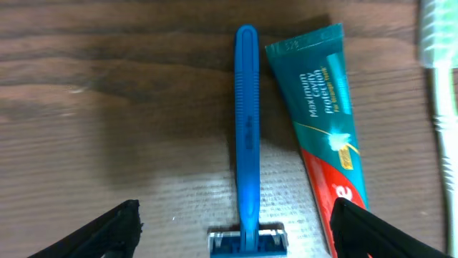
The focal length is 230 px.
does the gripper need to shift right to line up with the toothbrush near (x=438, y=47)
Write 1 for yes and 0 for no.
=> 1
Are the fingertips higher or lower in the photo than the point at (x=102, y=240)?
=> higher
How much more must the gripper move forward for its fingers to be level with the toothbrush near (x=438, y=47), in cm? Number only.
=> 3.8
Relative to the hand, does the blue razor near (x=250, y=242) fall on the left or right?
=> right
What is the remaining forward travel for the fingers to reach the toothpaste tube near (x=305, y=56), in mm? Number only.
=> 35
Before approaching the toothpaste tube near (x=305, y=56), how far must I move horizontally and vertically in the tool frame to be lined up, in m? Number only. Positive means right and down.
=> (+0.034, -0.056)
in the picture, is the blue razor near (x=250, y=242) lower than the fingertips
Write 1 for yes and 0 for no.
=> 1
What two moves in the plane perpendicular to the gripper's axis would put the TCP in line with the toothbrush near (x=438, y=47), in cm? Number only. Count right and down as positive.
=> (+9.3, -6.0)
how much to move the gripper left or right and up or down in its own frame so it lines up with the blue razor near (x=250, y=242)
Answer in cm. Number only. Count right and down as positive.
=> (+1.1, +3.1)
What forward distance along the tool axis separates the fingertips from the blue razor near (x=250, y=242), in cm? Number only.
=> 1.0
